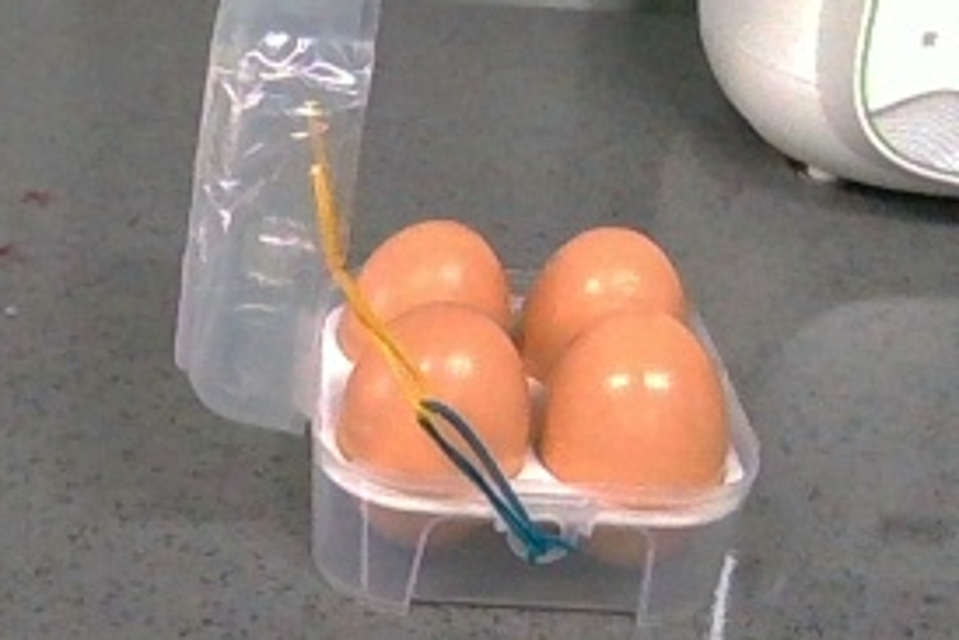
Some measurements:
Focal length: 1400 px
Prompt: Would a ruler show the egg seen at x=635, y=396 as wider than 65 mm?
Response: No.

